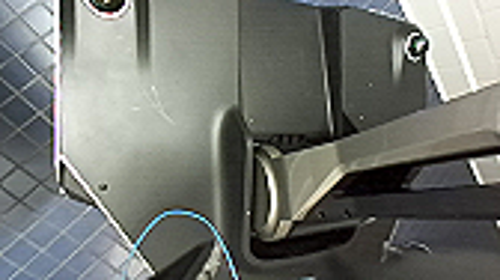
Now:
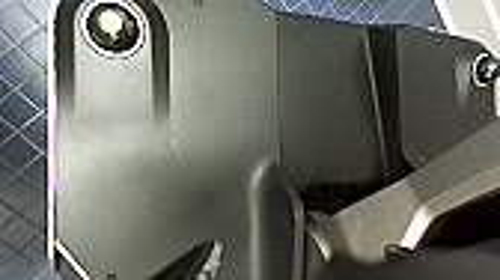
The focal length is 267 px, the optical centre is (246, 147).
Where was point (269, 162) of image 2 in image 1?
[229, 108]
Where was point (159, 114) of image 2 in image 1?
[141, 64]
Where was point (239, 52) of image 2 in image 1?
[206, 19]
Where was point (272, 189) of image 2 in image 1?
[231, 127]
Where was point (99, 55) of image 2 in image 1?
[95, 15]
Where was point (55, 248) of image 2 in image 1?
[60, 161]
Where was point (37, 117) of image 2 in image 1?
[34, 81]
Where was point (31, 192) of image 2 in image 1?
[29, 148]
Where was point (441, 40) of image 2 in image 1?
[380, 20]
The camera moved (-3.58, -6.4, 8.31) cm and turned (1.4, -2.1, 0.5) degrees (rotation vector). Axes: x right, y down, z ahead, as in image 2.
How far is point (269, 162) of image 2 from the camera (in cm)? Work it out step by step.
Same point in image 1: (229, 108)
Lens distortion: small
Corrected for the turn = (229, 108) rotated by (-1.4, 2.1, -0.5) degrees = (239, 115)
Disparity in y = 115 - 162 = -47 px
Pixels from centre = 115 - 147 = -32 px
Depth = (focal length × move down - pixels from centre × move ahead) / disparity = (267 × (-6.4) - (-32) × 8.31) / (-47) = (-1708.8 - (-265.92)) / (-47) = -1442.88 / (-47) = 30.7 cm
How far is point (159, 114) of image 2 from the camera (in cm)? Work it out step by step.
Same point in image 1: (141, 64)
Lens distortion: small
Corrected for the turn = (141, 64) rotated by (-1.4, 2.1, -0.5) degrees = (152, 73)
Disparity in y = 73 - 114 = -41 px
Pixels from centre = 73 - 147 = -74 px
Depth = (focal length × move down - pixels from centre × move ahead) / disparity = (267 × (-6.4) - (-74) × 8.31) / (-41) = (-1708.8 - (-614.94)) / (-41) = -1093.86 / (-41) = 26.7 cm
